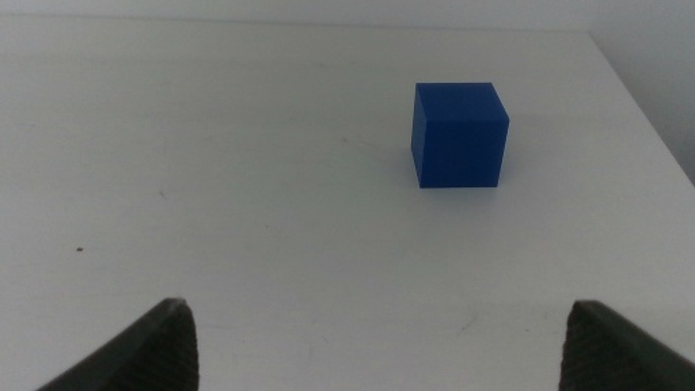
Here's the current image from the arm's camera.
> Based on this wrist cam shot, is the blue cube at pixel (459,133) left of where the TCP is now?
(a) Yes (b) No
(b) No
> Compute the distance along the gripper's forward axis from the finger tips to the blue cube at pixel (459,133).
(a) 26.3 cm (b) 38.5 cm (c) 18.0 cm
(a) 26.3 cm
